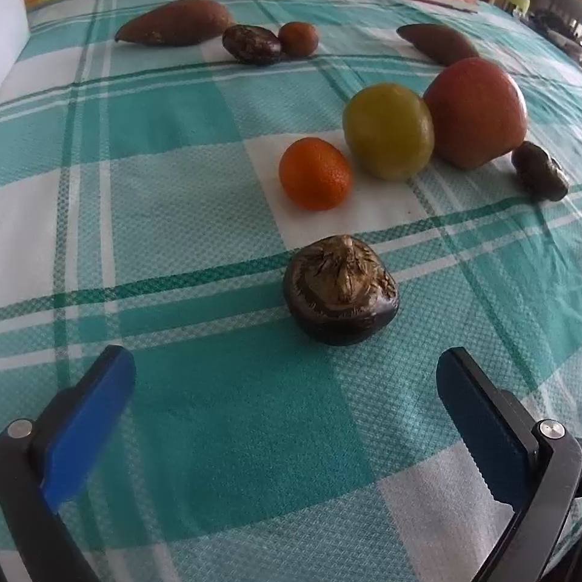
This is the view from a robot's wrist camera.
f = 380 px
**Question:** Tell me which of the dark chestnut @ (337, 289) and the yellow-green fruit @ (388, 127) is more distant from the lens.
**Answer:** the yellow-green fruit

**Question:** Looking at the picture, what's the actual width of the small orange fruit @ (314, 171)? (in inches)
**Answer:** around 1.3 inches

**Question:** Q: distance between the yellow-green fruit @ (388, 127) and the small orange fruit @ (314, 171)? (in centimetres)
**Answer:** around 4.5 centimetres

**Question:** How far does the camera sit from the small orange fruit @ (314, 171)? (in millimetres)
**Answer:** around 156 millimetres

